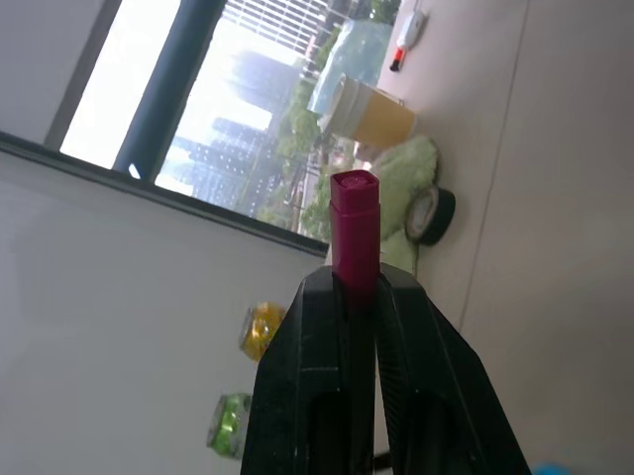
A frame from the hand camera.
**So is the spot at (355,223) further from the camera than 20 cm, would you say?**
Nope.

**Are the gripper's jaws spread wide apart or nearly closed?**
The gripper's jaws are nearly closed.

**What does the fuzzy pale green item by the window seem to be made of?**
It seems to be made of soft, fluffy fabric.

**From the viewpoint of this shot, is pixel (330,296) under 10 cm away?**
Yep.

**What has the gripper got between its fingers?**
a dark pink, squarish-ended object

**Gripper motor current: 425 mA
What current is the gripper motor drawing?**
The gripper motor is drawing 425 mA.

